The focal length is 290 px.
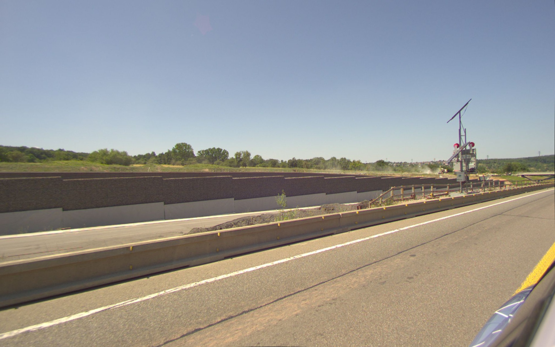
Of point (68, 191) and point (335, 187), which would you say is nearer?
point (68, 191)

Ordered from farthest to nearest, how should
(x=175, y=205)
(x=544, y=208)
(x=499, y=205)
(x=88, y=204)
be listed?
(x=175, y=205) → (x=88, y=204) → (x=499, y=205) → (x=544, y=208)

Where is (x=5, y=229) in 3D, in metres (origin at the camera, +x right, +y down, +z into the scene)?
(-24.42, 5.23, 26.17)

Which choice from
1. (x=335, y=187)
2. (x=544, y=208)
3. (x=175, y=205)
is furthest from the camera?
(x=335, y=187)

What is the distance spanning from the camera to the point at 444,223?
344 inches

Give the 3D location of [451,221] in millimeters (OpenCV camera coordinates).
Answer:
(5635, 1543, 9072)

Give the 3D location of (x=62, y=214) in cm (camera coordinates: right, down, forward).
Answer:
(-2121, 425, 2884)

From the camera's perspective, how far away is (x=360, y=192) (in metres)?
60.9

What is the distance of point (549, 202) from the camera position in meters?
14.2

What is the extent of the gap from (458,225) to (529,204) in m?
8.52

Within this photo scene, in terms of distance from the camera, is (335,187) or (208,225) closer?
(208,225)

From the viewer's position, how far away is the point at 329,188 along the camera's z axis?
55.0 m

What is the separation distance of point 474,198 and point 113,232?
2584 cm

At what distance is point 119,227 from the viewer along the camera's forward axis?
26603 mm

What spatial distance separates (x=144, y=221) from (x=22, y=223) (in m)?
10.8

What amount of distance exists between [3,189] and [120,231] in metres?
12.5

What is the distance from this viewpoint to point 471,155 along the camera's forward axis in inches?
760

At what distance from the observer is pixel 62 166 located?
72955mm

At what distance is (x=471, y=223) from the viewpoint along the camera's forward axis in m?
8.50

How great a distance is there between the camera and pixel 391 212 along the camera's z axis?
9529 mm

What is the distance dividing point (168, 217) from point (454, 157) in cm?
3056

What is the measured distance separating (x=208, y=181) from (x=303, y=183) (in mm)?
18257

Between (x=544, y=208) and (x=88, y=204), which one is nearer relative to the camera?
(x=544, y=208)
